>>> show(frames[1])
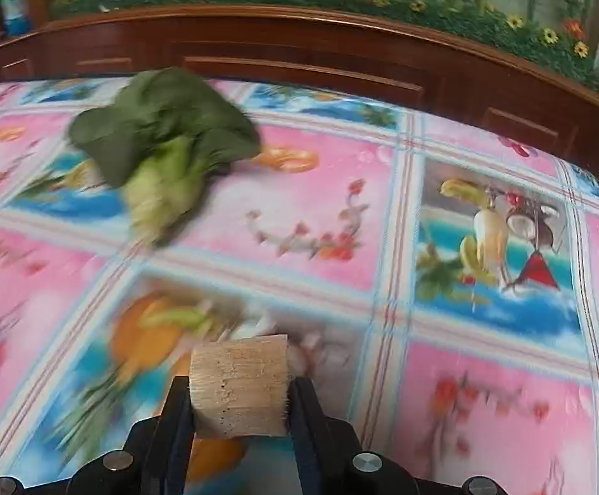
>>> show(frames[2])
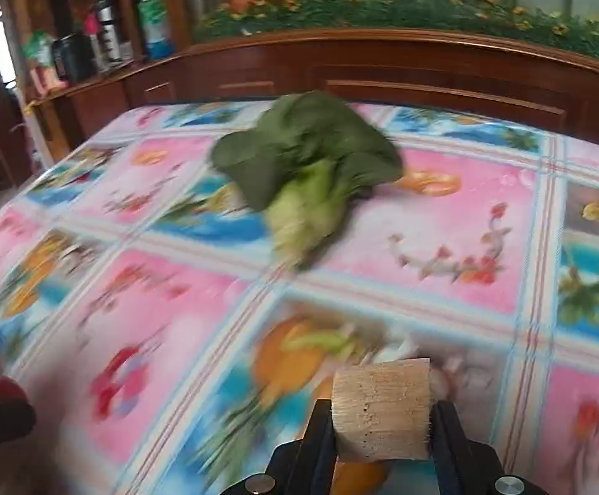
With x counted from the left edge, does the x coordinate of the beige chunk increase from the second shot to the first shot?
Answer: no
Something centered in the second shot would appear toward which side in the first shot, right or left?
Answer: left
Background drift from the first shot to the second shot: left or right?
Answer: right
